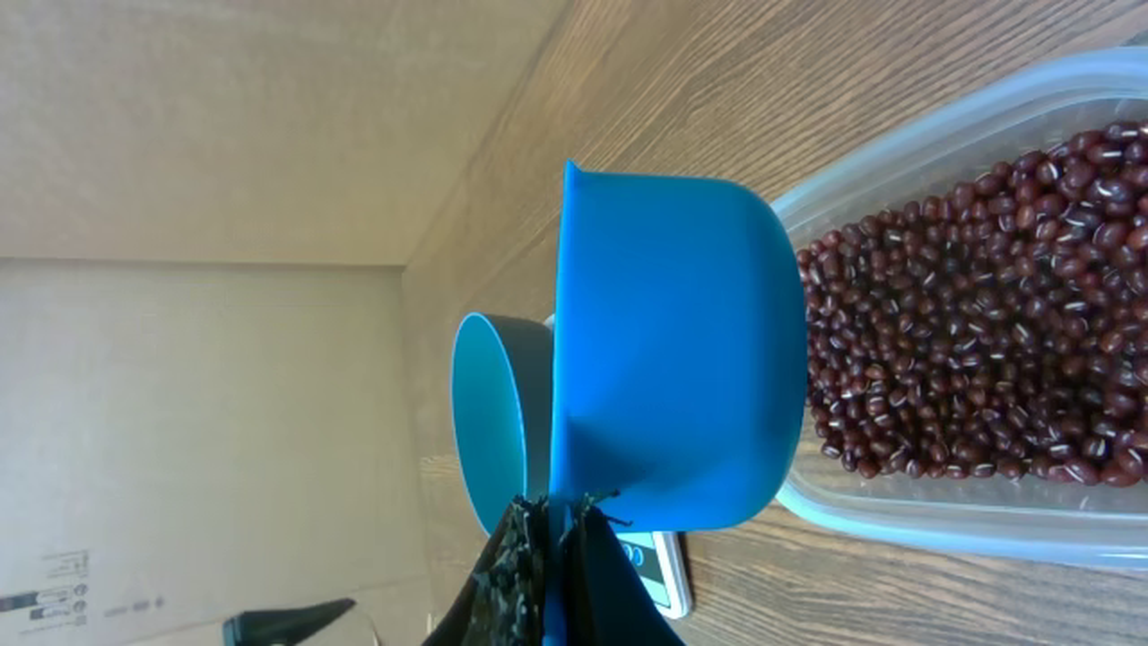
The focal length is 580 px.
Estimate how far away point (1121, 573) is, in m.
0.181
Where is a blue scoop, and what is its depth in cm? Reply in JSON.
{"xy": [678, 332], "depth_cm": 9.9}
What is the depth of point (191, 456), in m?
0.962
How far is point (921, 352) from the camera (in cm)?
19.6
